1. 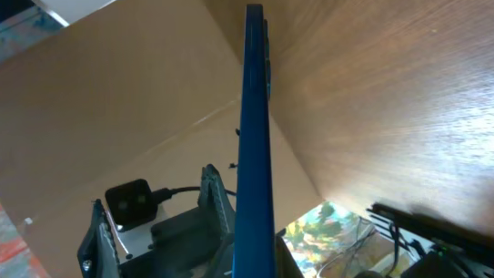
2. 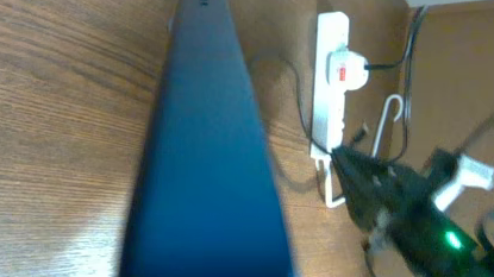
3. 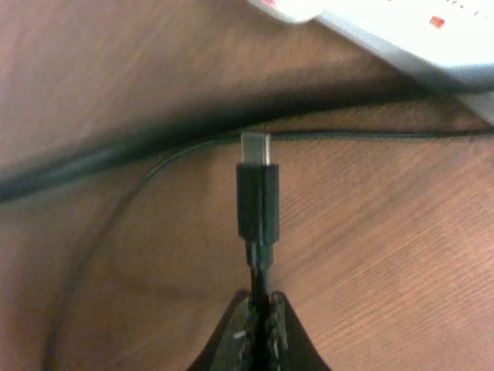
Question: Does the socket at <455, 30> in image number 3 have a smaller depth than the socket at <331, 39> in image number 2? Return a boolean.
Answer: True

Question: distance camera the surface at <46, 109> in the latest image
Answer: 10.6in.

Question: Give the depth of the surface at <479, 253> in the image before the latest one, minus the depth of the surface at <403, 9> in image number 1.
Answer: 4.1in.

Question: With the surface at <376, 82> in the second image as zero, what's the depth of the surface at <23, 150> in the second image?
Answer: -23.1in.

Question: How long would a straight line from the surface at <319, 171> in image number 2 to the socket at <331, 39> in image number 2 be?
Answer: 7.7in.

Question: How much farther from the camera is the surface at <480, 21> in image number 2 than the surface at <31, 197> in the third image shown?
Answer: 24.9in.

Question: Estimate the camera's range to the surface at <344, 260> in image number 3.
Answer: 6.1in.

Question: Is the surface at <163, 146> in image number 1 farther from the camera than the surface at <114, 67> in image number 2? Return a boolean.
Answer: True

